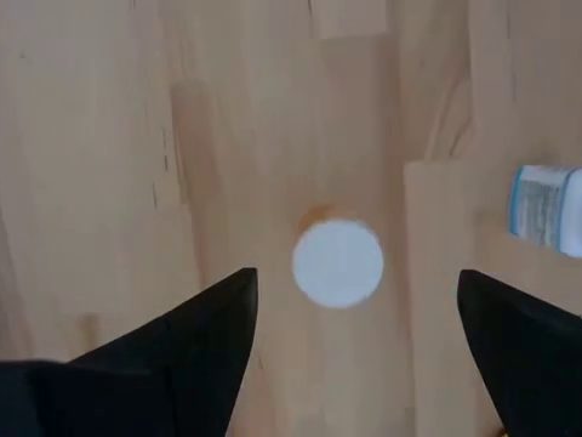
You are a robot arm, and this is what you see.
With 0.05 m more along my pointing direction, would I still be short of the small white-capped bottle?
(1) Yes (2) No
1
